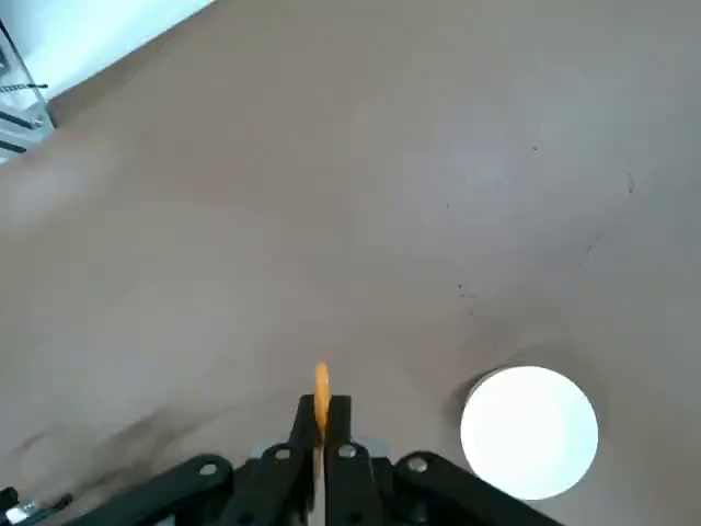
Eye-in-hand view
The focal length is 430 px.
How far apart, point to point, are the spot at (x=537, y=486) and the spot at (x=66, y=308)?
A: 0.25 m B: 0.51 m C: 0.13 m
B
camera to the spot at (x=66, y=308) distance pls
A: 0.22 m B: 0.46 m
B
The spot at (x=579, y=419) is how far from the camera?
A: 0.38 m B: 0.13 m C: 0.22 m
A
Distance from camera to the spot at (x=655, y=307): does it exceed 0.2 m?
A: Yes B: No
A
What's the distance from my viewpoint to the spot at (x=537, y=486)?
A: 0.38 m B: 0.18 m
A
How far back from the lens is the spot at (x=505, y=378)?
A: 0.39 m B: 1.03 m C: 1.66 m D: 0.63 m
A
